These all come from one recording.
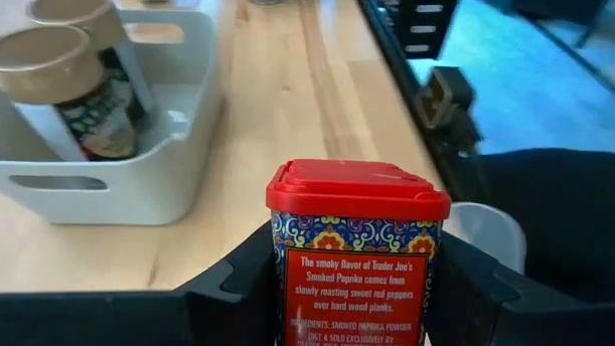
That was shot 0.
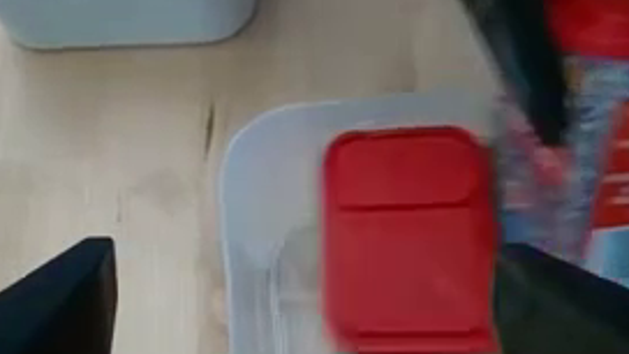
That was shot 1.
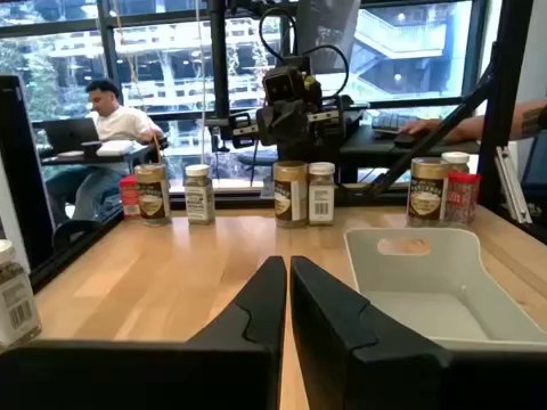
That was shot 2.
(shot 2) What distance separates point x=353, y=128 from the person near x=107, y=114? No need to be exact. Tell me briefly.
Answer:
190 cm
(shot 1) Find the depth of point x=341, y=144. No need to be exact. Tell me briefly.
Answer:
Maybe 23 cm.
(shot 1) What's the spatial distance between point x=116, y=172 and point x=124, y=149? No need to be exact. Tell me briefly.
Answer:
Just about 1 cm.
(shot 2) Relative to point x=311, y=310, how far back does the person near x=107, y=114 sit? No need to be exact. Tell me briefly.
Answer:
Depth difference is 234 cm.
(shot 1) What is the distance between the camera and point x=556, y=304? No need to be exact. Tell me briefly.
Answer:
Looks like 9 cm.
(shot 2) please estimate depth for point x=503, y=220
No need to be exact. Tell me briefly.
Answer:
67 cm from the camera.
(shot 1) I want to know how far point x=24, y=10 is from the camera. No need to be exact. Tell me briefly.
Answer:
Depth: 31 cm.
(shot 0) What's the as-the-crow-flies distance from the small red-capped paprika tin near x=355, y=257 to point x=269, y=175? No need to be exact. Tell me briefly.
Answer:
Just about 22 cm.
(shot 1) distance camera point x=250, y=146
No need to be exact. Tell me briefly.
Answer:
32 cm, roughly.
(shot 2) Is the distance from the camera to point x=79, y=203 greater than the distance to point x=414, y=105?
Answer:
no
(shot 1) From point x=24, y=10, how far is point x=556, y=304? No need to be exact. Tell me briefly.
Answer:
It comes to 28 cm.
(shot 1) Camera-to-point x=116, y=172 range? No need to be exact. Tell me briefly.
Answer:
It's about 32 cm away.
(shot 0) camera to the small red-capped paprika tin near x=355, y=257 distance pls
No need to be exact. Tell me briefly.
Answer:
About 7 cm from the camera.
